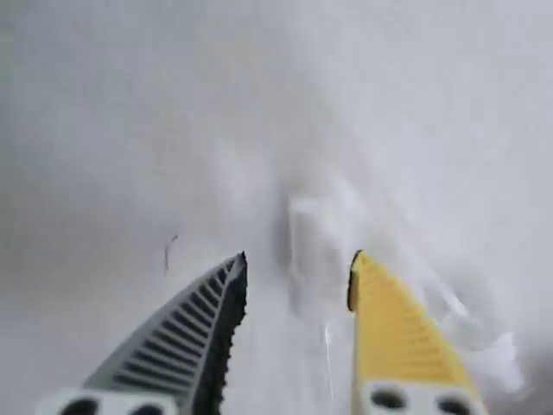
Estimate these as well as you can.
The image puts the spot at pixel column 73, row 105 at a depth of 123 mm.
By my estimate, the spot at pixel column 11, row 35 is 115 mm from the camera.
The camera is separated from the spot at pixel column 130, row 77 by 121 mm.
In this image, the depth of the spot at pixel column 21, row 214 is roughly 135 mm.
